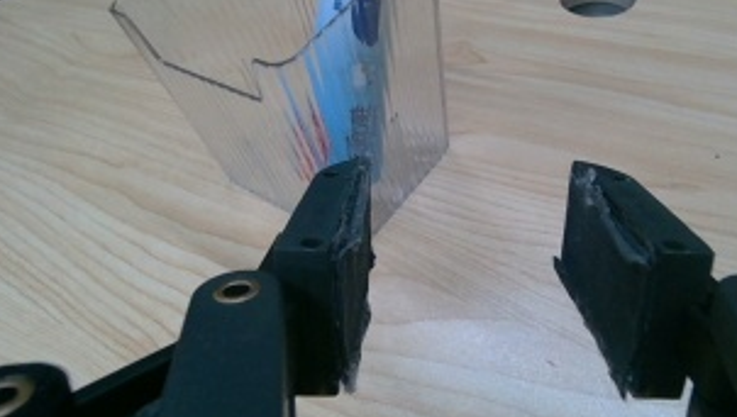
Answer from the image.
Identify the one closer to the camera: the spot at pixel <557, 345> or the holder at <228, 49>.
spot at pixel <557, 345>
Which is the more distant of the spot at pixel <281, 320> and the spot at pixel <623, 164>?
spot at pixel <623, 164>
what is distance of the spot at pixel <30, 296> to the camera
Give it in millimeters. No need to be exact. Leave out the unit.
279
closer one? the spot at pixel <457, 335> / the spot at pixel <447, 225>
spot at pixel <457, 335>
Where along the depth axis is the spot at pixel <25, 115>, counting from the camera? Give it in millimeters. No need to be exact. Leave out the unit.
394
